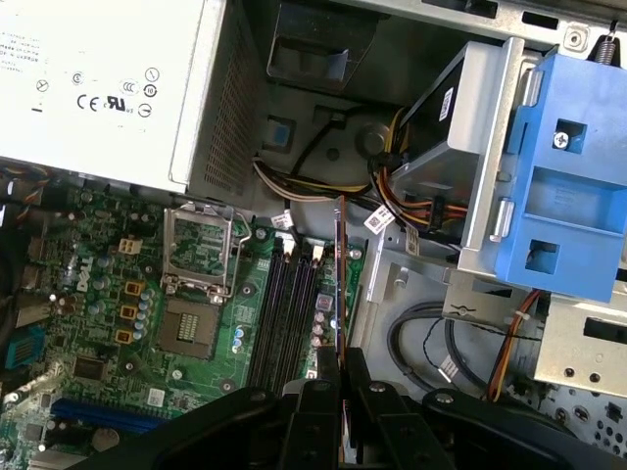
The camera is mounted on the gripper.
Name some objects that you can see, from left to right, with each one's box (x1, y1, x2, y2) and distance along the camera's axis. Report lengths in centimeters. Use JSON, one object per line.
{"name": "white power supply unit", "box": [0, 0, 264, 207], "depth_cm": 14.4}
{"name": "green computer motherboard", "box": [0, 190, 335, 470], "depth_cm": 29.1}
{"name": "multicolored wire bundle", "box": [0, 165, 52, 225], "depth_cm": 23.7}
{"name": "black cable", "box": [0, 253, 19, 364], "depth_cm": 23.6}
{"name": "black RAM slot", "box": [247, 244, 286, 386], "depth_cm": 28.3}
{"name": "multicolored wire bundle", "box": [253, 158, 379, 211], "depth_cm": 28.3}
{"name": "black RAM slot", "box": [256, 258, 289, 388], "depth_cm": 28.6}
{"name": "black RAM slot", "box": [272, 258, 310, 396], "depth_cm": 28.4}
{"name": "black RAM slot", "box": [273, 261, 317, 394], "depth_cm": 28.4}
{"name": "black cable", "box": [284, 106, 368, 243], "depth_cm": 29.5}
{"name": "multicolored wire bundle", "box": [369, 109, 467, 229], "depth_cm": 26.8}
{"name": "black cable", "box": [387, 303, 442, 392], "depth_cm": 29.6}
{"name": "black cable", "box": [445, 319, 488, 390], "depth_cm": 27.6}
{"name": "multicolored wire bundle", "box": [487, 290, 540, 402], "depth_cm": 25.0}

